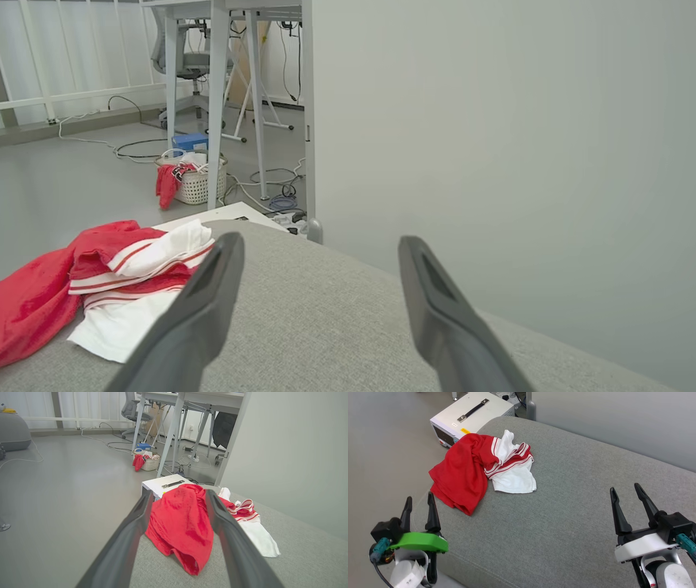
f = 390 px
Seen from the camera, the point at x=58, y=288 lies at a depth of 1.3 feet.
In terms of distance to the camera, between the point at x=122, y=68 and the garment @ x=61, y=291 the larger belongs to the point at x=122, y=68.
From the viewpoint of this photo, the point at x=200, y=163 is 5.1 feet away.
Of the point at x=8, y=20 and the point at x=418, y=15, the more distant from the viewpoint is the point at x=8, y=20.
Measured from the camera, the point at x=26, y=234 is 4.3 feet away.
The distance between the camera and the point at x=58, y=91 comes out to 8.3 feet.
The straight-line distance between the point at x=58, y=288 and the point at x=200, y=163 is 4.1 feet.
